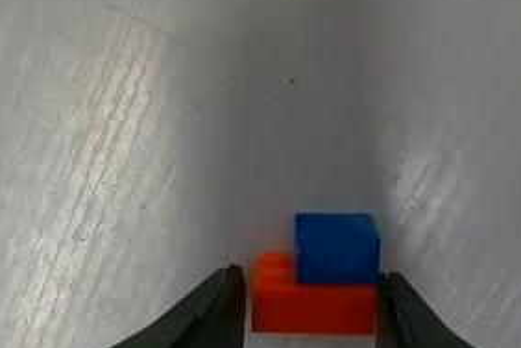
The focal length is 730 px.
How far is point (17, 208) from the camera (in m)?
0.144
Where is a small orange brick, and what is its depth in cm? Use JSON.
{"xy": [324, 310], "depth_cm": 14.0}
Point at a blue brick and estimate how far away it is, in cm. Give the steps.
Location: (335, 245)
Opposite edges: (296, 248), (379, 248)
Size in the image = 379 - 296 = 83 px
True size ≈ 1.6 cm
Distance = focal length · true size / size in the image = 730 · 1.6 / 83 = 14.1 cm
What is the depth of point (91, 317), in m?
0.152
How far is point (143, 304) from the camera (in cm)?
15.2
